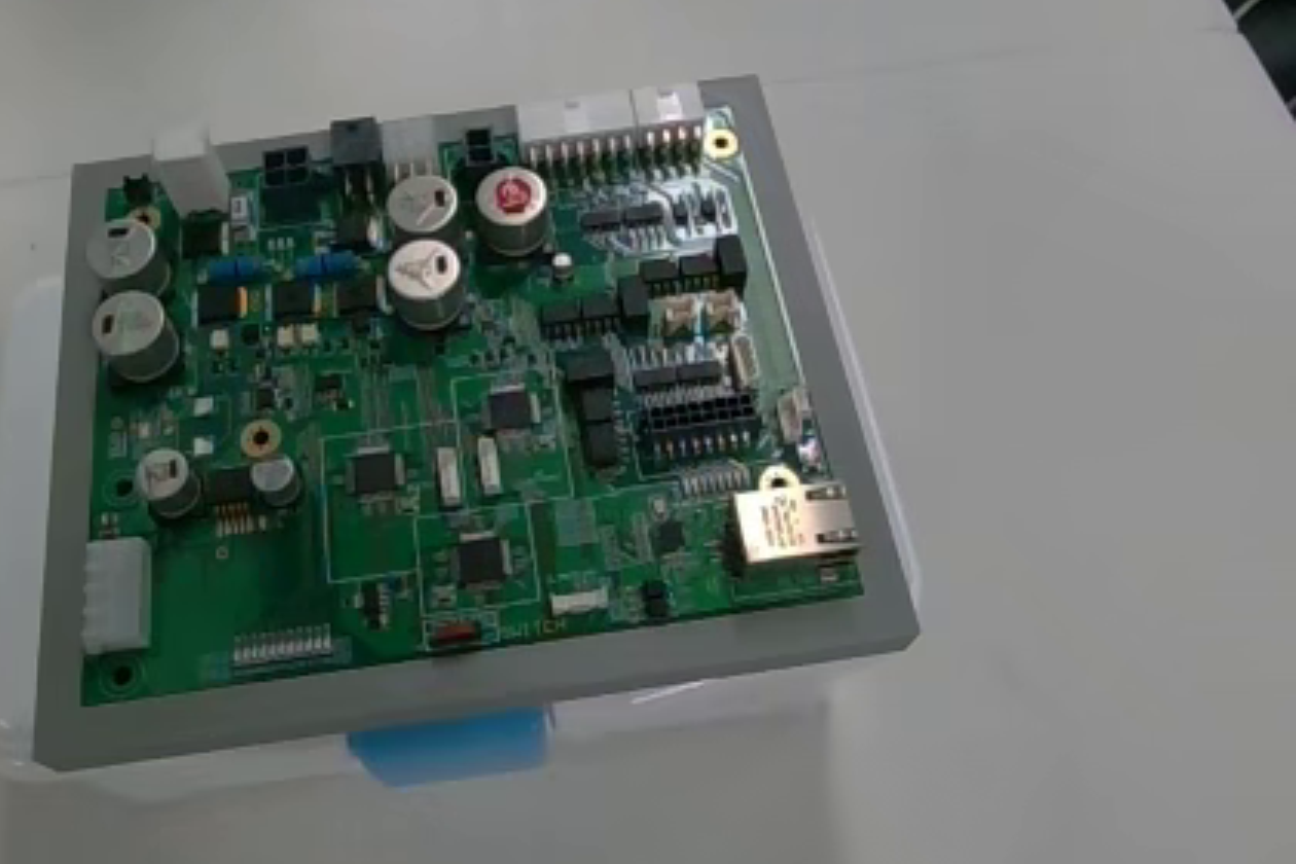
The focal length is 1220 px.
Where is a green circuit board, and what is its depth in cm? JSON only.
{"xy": [603, 421], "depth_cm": 28.3}
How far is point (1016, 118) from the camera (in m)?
0.507
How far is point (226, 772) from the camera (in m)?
0.375
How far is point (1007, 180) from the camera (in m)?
0.491
